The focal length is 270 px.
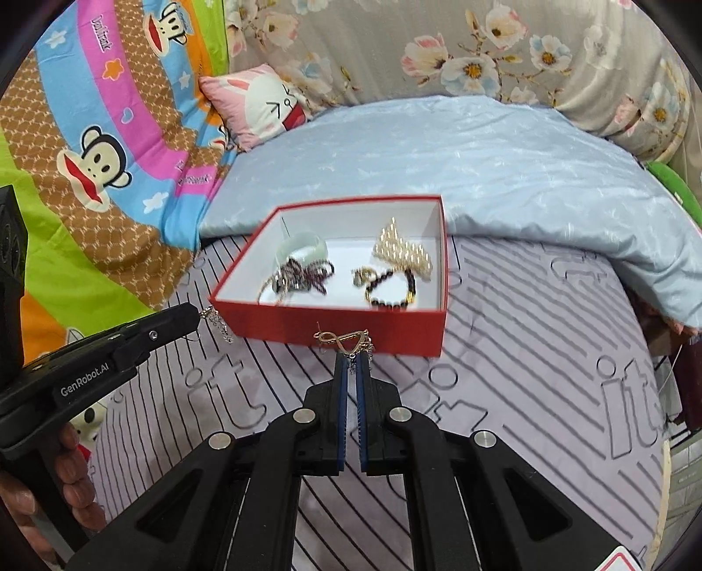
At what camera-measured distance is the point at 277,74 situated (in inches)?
32.04

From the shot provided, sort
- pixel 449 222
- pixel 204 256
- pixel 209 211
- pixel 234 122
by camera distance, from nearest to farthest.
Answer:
pixel 449 222
pixel 204 256
pixel 209 211
pixel 234 122

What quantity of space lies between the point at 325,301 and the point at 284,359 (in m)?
0.082

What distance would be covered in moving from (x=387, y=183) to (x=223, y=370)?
35.8cm

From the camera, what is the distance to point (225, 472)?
54 mm

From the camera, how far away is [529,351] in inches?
8.29

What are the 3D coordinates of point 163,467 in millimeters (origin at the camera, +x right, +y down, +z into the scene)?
(-200, 182, 192)

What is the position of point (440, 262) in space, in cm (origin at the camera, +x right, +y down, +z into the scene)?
(10.4, -3.9, 31.2)

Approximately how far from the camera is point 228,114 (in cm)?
70.1

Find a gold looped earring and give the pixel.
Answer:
[345, 339]

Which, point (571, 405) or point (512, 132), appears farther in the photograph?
point (512, 132)

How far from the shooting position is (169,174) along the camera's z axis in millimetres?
487

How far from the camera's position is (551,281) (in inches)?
10.05

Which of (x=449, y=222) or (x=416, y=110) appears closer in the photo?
(x=449, y=222)

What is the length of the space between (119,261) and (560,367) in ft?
2.129

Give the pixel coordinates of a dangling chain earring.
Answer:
(217, 324)

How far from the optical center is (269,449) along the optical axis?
6.2cm

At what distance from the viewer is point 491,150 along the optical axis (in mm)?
461

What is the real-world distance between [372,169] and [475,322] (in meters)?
0.341
